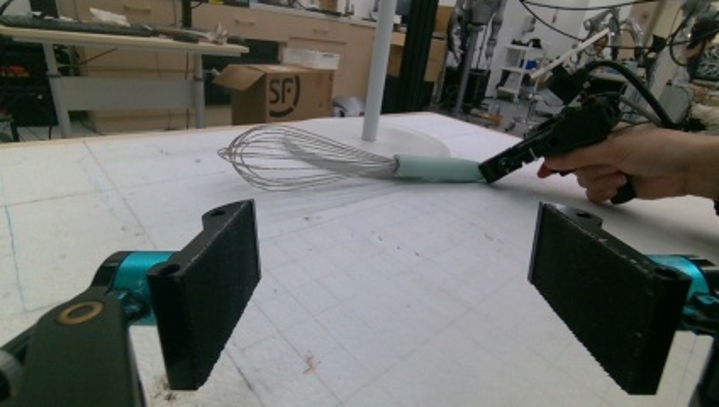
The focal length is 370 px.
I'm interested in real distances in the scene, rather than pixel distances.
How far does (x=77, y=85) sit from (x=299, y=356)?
1926mm

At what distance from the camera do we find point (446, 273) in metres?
0.247

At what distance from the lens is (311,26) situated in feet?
8.863

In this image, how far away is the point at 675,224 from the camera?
38.3 centimetres

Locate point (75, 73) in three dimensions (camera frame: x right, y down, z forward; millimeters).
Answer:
(-1461, -668, 1876)

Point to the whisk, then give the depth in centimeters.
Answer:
[290,156], 41.0 centimeters

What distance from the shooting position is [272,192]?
12.79 inches

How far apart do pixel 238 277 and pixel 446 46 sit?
3629mm

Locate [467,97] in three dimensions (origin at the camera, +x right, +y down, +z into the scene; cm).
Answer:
(107.8, -106.4, 368.3)

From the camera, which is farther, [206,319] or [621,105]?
[621,105]

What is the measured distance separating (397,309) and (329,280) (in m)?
0.045

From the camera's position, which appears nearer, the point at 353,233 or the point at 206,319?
the point at 206,319

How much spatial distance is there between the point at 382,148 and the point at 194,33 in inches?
56.23

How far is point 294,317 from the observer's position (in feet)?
0.633

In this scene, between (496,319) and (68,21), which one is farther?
(68,21)

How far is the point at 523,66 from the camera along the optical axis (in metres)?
4.675

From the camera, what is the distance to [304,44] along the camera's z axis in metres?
2.725

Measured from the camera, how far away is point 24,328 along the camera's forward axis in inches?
6.46
